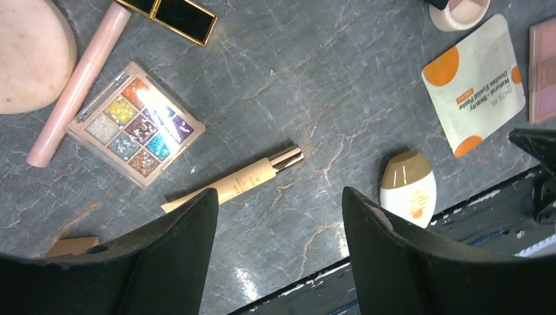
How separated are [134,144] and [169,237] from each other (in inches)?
6.35

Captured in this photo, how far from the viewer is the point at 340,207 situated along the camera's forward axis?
29.1cm

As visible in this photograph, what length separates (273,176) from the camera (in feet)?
0.801

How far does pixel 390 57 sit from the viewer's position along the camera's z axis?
25.6 centimetres

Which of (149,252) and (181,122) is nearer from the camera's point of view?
(149,252)

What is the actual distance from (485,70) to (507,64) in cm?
2.7

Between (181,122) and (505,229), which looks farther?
(505,229)

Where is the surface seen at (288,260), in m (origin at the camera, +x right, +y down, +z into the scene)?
(0.007, 0.107, 0.295)

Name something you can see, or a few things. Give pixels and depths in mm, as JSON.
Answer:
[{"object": "eyeshadow palette", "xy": [134, 125], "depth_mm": 215}]

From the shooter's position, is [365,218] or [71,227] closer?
[365,218]

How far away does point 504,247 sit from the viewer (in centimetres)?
37.0

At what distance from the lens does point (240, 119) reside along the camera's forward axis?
240 millimetres

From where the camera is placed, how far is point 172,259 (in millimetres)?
86

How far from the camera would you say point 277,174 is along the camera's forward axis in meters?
0.263

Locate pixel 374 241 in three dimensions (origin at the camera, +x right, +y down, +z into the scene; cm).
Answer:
(3.1, 2.8, 9.6)

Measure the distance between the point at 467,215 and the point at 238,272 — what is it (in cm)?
27.9

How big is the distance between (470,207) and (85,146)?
400mm

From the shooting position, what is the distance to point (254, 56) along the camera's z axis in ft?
0.746
